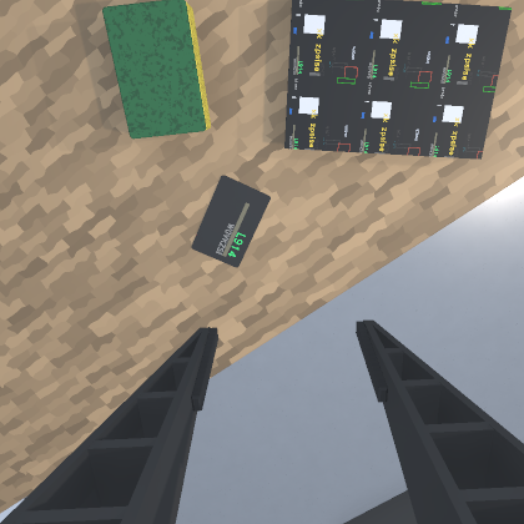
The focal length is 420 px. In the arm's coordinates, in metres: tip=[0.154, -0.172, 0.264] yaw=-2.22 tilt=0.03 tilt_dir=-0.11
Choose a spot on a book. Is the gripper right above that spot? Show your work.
Book: pixel (392, 75)
Going straight down, the gripper lands at: (284, 170)
Gap right in the picture ≈ 0.098 m
Gap up in the picture ≈ 0.083 m
Picture right, in the arm's axes = (cos(yaw), sin(yaw)) = (cos(-2.22), sin(-2.22)) = (-0.605, -0.797)
Picture up, in the arm's axes = (-sin(yaw), cos(yaw)) = (0.797, -0.605)
Move = gap right × picture right + gap up × picture up = 0.098 × (-0.605, -0.797) + 0.083 × (0.797, -0.605) = (0.007, -0.128) m
Goal = tip + move = (0.154, -0.172) + (0.007, -0.128) = (0.161, -0.300) m
Distance to move = √(0.007² + (-0.128)²) = 0.128 m
Lined up (within 0.02 m)? 0.128 ≥ 0.02, so no
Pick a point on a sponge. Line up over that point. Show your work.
Sponge: pixel (157, 67)
Going straight down, the gripper lands at: (284, 170)
Gap right in the picture ≈ -0.103 m
Gap up in the picture ≈ 0.094 m
Picture right, in the arm's axes = (cos(yaw), sin(yaw)) = (cos(-2.22), sin(-2.22)) = (-0.605, -0.797)
Picture up, in the arm's axes = (-sin(yaw), cos(yaw)) = (0.797, -0.605)
Move = gap right × picture right + gap up × picture up = -0.103 × (-0.605, -0.797) + 0.094 × (0.797, -0.605) = (0.137, 0.025) m
Goal = tip + move = (0.154, -0.172) + (0.137, 0.025) = (0.291, -0.147) m
Distance to move = √(0.137² + 0.025²) = 0.139 m
Lined up before moving (within 0.02 m)? 0.139 ≥ 0.02, so no
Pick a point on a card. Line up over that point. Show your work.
Card: pixel (230, 221)
Going straight down, the gripper lands at: (284, 170)
Gap right in the picture ≈ -0.057 m
Gap up in the picture ≈ -0.051 m
Picture right, in the arm's axes = (cos(yaw), sin(yaw)) = (cos(-2.22), sin(-2.22)) = (-0.605, -0.797)
Picture up, in the arm's axes = (-sin(yaw), cos(yaw)) = (0.797, -0.605)
Move = gap right × picture right + gap up × picture up = -0.057 × (-0.605, -0.797) + (-0.051) × (0.797, -0.605) = (-0.006, 0.076) m
Goal = tip + move = (0.154, -0.172) + (-0.006, 0.076) = (0.148, -0.096) m
Distance to move = √((-0.006)² + 0.076²) = 0.076 m
Lined up before moving (within 0.02 m)? 0.076 ≥ 0.02, so no
